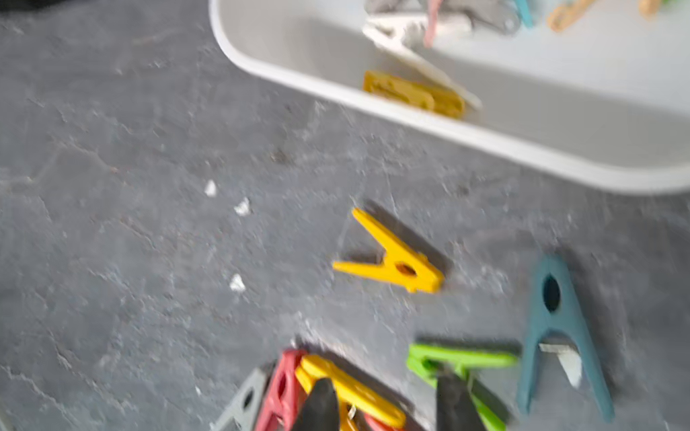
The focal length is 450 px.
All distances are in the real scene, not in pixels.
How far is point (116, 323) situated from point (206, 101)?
0.15 m

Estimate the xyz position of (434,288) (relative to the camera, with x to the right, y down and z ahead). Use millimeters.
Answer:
(42, 30, 213)

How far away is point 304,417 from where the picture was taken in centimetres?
9.0

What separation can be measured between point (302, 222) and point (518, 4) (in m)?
0.16

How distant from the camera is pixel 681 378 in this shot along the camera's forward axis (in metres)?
0.17

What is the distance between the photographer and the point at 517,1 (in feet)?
0.67

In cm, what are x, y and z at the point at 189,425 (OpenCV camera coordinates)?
(-8.6, 10.8, 28.3)

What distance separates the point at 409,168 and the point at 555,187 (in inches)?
2.81

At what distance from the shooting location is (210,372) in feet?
0.92

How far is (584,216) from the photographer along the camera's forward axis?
193 millimetres

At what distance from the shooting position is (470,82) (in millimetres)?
220

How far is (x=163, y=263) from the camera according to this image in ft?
1.02

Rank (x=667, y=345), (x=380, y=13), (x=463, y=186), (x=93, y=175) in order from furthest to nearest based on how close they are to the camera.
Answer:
(x=93, y=175), (x=380, y=13), (x=463, y=186), (x=667, y=345)

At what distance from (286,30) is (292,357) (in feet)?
0.54

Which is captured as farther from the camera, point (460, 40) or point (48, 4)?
point (460, 40)

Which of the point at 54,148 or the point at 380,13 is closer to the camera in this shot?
the point at 380,13

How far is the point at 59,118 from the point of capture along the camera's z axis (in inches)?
15.37

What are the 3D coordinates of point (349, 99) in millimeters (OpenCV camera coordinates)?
(2, -44, 179)

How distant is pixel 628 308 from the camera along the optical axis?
183mm

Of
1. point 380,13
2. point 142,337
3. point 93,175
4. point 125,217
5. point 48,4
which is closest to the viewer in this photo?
point 48,4

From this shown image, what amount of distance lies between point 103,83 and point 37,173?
9.1cm

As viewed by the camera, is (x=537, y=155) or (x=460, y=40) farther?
(x=460, y=40)

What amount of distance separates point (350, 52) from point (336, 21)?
0.02 metres
